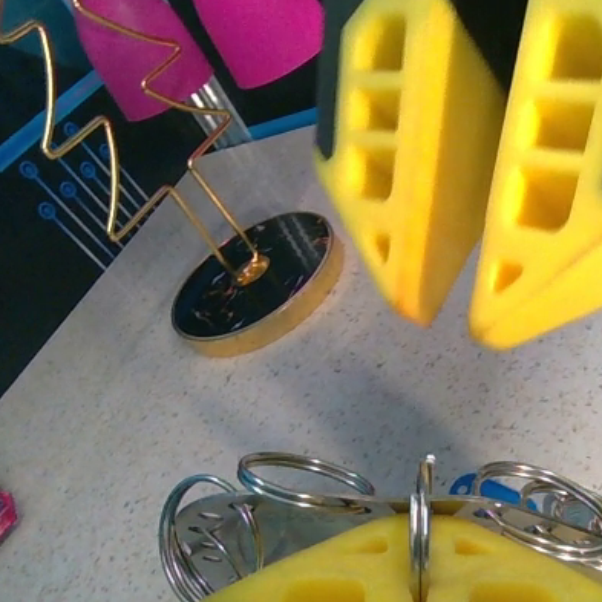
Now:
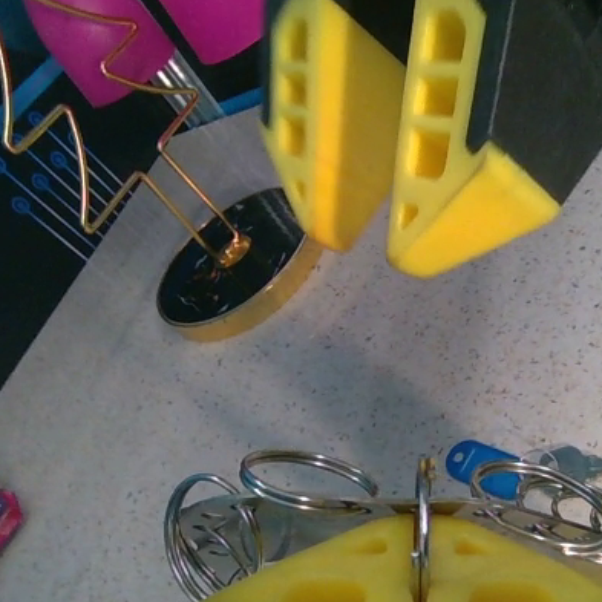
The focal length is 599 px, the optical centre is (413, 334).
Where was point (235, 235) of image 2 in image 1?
[254, 254]
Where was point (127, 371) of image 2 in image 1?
[136, 380]
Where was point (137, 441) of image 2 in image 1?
[139, 451]
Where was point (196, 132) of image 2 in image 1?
[223, 154]
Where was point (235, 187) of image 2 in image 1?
[257, 209]
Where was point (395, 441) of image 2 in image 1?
[399, 470]
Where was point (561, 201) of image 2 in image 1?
moved
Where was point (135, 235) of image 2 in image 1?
[155, 248]
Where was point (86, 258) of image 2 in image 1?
[105, 267]
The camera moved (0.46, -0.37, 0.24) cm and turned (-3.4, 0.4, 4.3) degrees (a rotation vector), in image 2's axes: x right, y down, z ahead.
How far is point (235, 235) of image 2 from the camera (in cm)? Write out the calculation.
Same point in image 1: (254, 254)
Lens distortion: small
Without the rotation = (254, 254) rotated by (3.4, -0.4, -4.3) degrees = (241, 230)
Disparity in x = 241 - 235 = 6 px, too small to triangulate
Estimated depth: about 49.6 cm
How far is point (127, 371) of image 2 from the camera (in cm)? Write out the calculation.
Same point in image 1: (136, 380)
Lens distortion: small
Without the rotation = (136, 380) rotated by (3.4, -0.4, -4.3) degrees = (135, 365)
Disparity in x = 135 - 127 = 8 px, too small to triangulate
Estimated depth: about 48.9 cm
